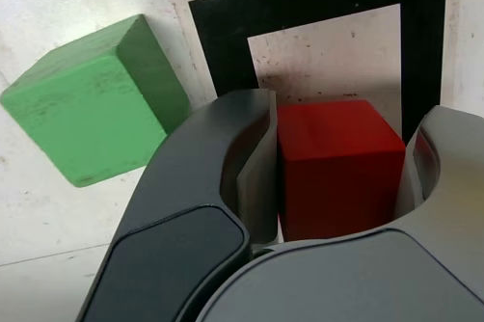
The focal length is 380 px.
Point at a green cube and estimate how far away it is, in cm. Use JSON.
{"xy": [93, 107], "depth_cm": 11.6}
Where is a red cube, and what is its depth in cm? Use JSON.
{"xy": [336, 162], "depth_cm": 11.3}
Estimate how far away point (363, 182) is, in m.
0.115
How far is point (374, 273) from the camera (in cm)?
5.9
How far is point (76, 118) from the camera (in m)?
0.117
